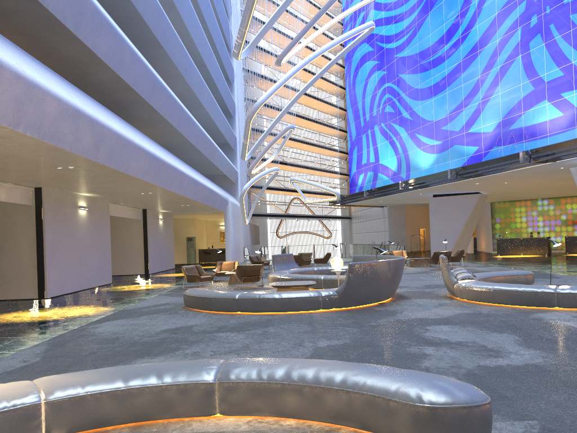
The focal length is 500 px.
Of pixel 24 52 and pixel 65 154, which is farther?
pixel 65 154

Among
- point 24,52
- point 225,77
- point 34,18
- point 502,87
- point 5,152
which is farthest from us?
point 225,77

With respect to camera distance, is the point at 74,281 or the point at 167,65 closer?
the point at 74,281

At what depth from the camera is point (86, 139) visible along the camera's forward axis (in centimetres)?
1048

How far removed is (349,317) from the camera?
9.42 meters

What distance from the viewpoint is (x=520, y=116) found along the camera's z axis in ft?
73.8

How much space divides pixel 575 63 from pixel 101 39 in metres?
17.7

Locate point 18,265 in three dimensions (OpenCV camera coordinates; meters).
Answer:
(-8.29, 0.97, 15.36)

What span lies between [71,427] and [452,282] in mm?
9263

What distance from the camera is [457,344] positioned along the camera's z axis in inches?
267

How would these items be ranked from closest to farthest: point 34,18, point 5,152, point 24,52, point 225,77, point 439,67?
point 24,52, point 5,152, point 34,18, point 439,67, point 225,77

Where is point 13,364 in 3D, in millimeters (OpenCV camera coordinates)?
(-3648, 1734, 6619)

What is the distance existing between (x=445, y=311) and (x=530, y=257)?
70.8 ft

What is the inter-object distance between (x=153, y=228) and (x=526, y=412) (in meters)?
24.9

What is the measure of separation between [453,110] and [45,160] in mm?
22293

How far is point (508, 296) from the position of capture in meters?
9.92

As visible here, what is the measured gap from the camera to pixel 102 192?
58.1 ft

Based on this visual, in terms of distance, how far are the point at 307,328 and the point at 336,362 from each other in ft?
13.3

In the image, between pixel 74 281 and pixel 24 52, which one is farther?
pixel 74 281

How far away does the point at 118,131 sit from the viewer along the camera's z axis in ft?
39.2

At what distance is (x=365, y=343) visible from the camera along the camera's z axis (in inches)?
278

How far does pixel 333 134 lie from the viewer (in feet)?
198

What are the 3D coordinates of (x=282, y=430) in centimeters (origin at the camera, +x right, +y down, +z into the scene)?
(-5, 156, 396)
